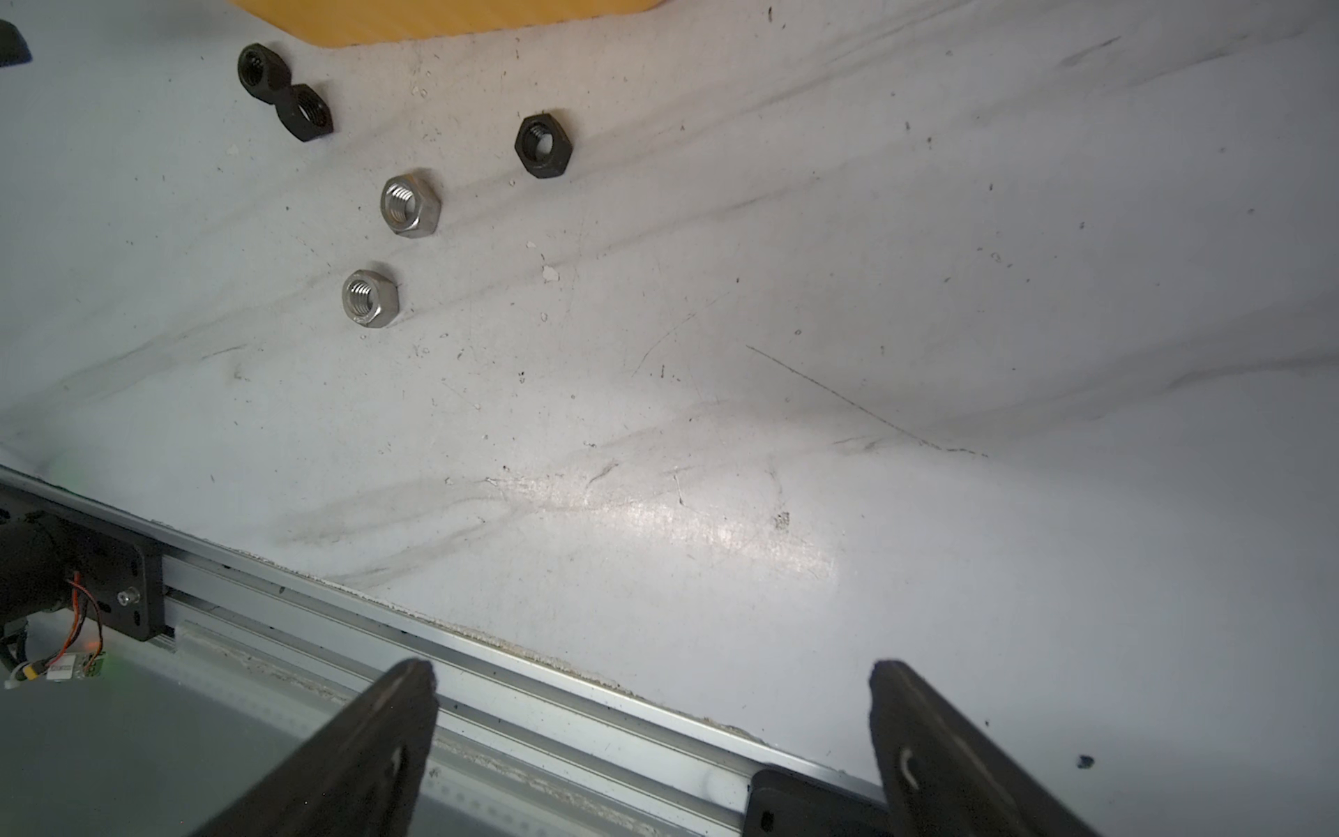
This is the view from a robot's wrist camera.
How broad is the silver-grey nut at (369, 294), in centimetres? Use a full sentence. Width-wise, the silver-grey nut at (369, 294) comes in at 2.7 centimetres.
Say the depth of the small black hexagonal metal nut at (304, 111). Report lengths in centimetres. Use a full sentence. The estimated depth of the small black hexagonal metal nut at (304, 111) from the camera is 22.8 centimetres.
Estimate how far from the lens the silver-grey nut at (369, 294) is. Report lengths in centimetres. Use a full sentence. The silver-grey nut at (369, 294) has a depth from the camera of 24.2 centimetres.
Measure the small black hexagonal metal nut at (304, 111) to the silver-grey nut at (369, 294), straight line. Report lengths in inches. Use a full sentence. The actual distance between the small black hexagonal metal nut at (304, 111) and the silver-grey nut at (369, 294) is close to 3.3 inches.
